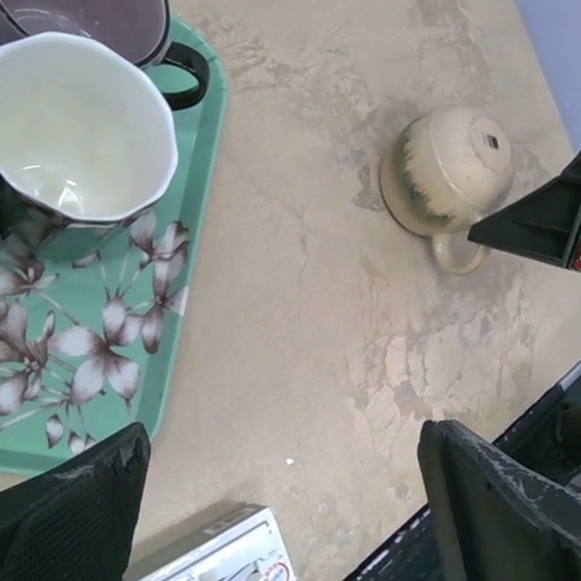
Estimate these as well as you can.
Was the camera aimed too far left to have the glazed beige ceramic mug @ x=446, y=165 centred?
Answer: yes
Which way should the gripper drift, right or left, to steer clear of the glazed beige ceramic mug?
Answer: left
